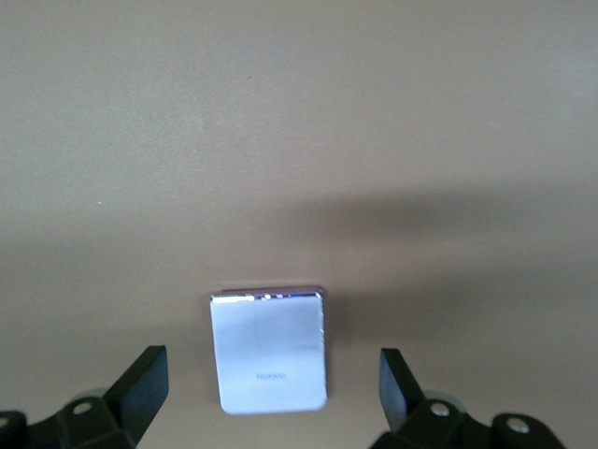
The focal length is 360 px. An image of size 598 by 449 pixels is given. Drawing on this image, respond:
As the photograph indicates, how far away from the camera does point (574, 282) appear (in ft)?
0.802

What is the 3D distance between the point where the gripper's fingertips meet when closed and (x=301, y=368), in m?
0.088

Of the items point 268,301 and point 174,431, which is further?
point 174,431

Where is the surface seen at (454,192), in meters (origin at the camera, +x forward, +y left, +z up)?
(0.237, -0.101, 0.022)

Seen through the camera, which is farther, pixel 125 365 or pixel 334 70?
pixel 125 365

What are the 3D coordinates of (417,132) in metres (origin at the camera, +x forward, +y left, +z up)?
(0.232, -0.074, 0.060)

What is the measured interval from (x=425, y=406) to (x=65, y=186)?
25.3cm

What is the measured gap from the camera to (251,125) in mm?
234

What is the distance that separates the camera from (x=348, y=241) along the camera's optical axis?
0.803ft

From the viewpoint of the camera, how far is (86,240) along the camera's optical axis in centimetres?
25.0

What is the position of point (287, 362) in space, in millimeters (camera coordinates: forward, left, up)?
(243, 9, -92)

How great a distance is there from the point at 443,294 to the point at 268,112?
0.557 ft

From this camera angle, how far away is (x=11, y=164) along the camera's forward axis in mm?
242

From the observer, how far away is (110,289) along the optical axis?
0.255m

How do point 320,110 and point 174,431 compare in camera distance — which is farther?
point 174,431

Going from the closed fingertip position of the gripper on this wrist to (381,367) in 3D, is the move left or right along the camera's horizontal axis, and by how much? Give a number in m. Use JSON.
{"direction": "right", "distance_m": 0.042}

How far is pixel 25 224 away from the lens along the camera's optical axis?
0.249 metres

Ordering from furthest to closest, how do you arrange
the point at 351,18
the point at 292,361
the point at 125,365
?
the point at 125,365 → the point at 292,361 → the point at 351,18

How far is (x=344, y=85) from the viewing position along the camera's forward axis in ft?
0.750

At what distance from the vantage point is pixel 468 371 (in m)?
0.257

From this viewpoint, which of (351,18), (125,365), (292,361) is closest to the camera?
(351,18)

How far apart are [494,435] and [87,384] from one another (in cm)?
27.9

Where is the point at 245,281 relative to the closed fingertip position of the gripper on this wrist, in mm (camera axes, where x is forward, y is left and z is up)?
(88, 28, 21)

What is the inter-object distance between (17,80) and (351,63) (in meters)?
0.217

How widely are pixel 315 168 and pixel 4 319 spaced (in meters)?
0.250

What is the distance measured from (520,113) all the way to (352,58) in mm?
113

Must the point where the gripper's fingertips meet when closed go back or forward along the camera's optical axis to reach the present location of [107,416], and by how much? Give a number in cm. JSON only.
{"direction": "back", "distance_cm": 5.9}
